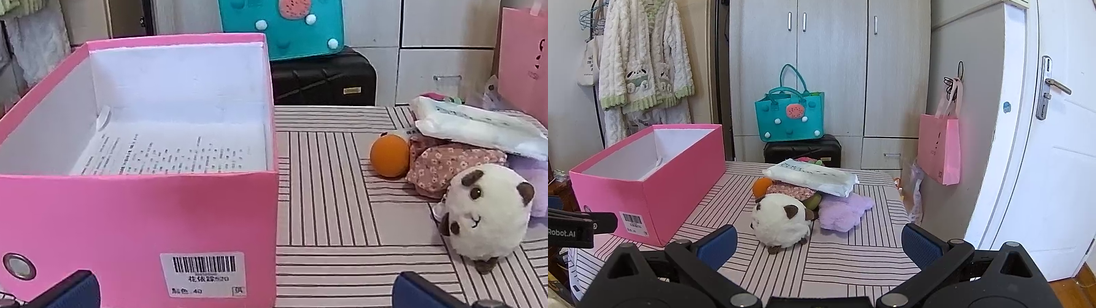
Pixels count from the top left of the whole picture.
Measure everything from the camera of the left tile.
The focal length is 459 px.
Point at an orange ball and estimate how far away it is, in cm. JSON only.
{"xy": [389, 156], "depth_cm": 41.0}
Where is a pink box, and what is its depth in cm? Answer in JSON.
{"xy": [116, 208], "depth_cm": 24.8}
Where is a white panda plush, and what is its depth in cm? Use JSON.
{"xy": [488, 217], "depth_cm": 28.4}
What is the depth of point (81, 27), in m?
1.31
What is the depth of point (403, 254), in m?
0.33
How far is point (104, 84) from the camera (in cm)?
50.2
